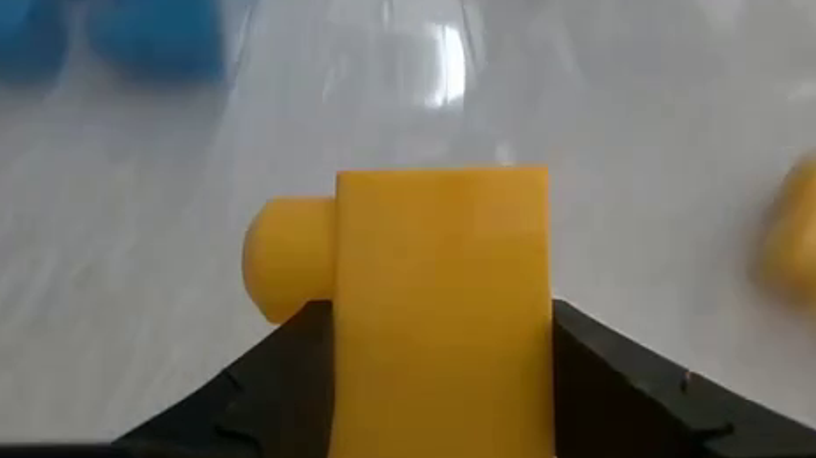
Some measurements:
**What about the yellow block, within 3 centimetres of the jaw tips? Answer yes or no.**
Yes

